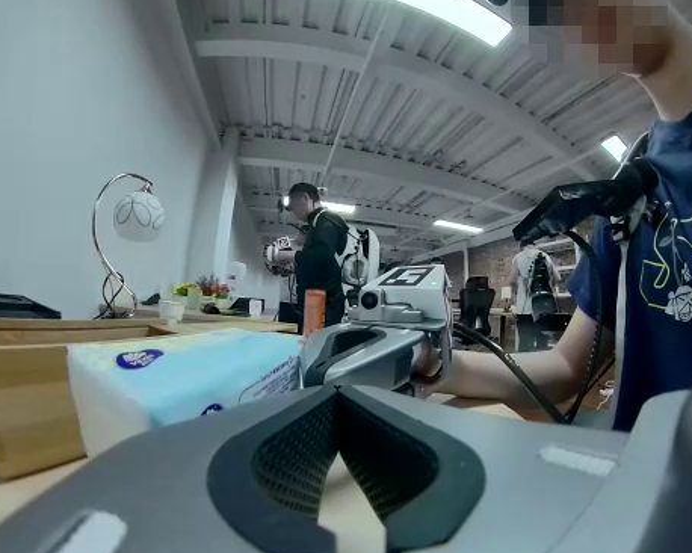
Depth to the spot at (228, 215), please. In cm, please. 261.4 cm.
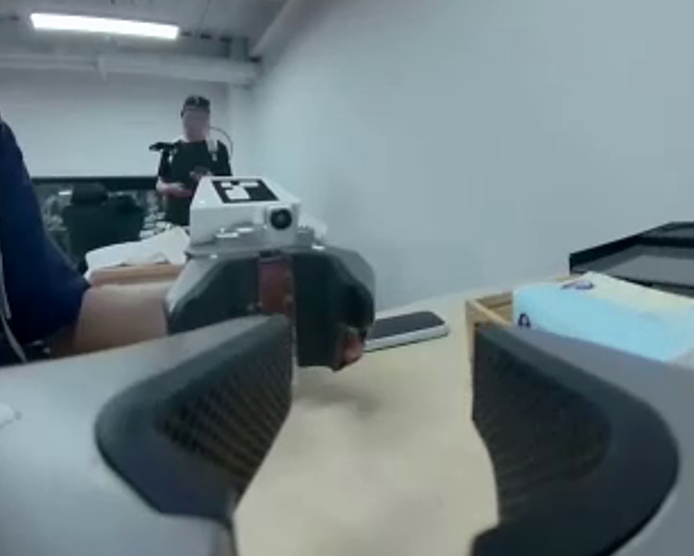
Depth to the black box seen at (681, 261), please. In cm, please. 30.7 cm.
